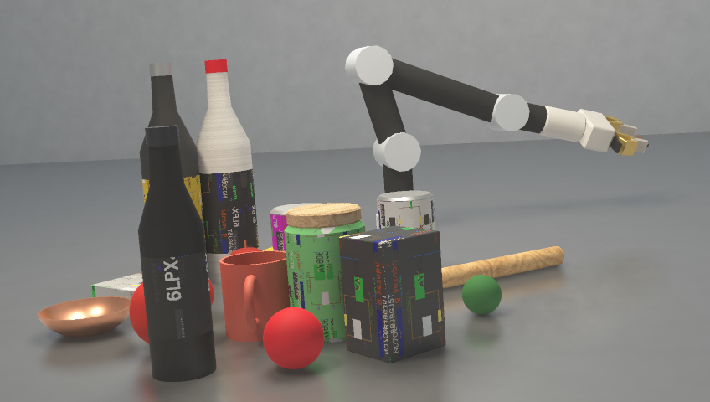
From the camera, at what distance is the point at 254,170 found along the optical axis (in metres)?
2.927

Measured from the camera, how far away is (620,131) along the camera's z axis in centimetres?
168.4

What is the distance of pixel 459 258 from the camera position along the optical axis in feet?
4.305

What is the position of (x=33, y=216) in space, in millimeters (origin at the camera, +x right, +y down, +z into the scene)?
(-743, 36, 2127)

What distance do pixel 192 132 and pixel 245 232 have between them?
257.8 centimetres

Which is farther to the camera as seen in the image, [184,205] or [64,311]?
[64,311]

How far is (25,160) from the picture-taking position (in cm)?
399.4

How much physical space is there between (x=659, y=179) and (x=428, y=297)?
1308mm

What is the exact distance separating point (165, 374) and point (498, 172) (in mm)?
1668

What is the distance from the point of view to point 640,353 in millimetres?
831

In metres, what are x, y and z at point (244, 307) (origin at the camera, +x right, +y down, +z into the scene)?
(-0.109, 0.106, 0.913)

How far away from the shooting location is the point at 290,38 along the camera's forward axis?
11.783ft

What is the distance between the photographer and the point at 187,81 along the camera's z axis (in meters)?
3.736

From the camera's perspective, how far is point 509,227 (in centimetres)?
154.3

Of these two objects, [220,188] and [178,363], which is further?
[220,188]

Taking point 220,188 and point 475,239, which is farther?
point 475,239

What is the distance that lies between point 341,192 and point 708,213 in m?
0.905

